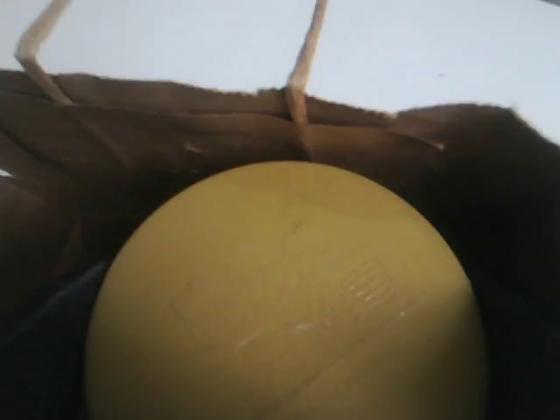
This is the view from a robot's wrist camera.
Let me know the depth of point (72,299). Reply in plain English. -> Along the camera's viewing axis, point (72,299) is 3.2 in out.
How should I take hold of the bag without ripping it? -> gently, supporting it from underneath
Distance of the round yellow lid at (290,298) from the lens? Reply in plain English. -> Measured from the camera, the round yellow lid at (290,298) is 3.0 in away.
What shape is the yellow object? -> round
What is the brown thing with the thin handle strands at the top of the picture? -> a brown paper bag
